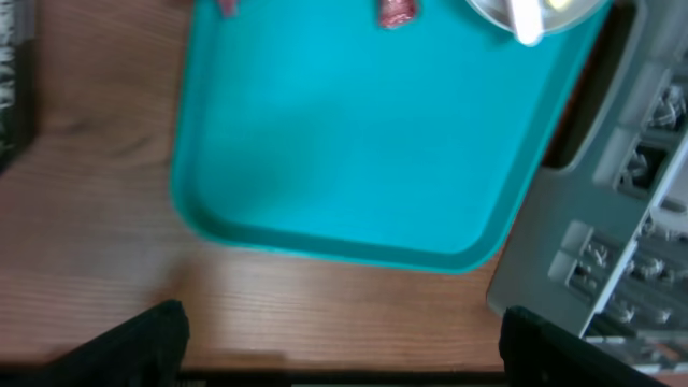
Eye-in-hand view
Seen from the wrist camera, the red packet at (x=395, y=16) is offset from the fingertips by 3.5 centimetres to the right.
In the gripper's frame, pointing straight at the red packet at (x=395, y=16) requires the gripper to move up.
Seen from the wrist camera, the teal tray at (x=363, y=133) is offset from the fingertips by 1.5 centimetres to the right.
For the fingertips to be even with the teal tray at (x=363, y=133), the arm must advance 20.4 centimetres.
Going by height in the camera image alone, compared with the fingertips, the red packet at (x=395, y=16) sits higher.
